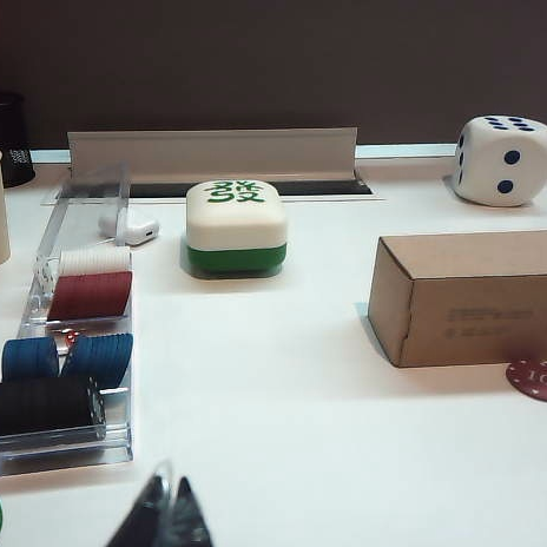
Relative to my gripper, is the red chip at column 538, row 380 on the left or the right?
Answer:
Right, judging by the image.
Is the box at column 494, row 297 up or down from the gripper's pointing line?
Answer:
For pointing at the box at column 494, row 297, the required vertical shift in gripper coordinates is down.
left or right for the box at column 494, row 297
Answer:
My answer: right.
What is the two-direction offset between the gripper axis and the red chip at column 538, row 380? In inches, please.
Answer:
Shift 8.2 inches to the right and 5.5 inches down.
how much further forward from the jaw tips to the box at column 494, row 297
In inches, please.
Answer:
Estimated 8.9 inches.
